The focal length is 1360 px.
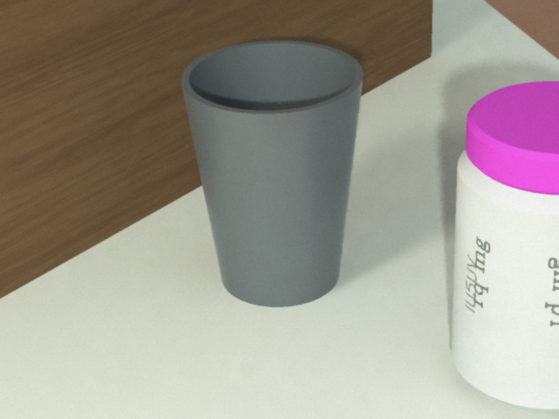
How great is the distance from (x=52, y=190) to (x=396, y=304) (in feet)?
0.49

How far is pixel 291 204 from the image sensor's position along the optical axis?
52.2 centimetres

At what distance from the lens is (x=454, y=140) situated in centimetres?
67.7

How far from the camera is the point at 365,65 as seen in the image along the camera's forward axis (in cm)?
72.2

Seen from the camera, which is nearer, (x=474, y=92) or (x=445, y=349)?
(x=445, y=349)

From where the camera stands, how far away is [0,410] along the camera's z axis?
1.633 feet

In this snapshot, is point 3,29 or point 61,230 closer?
point 3,29

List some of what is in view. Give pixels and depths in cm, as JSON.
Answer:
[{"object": "cup", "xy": [275, 163], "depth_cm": 51.0}]

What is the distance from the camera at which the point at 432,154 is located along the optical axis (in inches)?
26.19

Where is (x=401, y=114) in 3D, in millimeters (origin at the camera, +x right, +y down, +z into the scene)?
(63, -49, 706)

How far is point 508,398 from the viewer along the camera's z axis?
48.1cm

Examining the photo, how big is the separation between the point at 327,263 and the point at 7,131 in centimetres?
13.8

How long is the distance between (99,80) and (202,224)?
0.08 meters

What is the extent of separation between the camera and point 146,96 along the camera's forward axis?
0.60 m

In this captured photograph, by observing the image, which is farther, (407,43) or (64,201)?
(407,43)

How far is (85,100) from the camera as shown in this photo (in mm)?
568

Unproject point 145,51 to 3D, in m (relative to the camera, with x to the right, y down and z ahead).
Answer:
(-0.058, -0.068, 0.588)

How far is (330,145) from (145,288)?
0.356ft
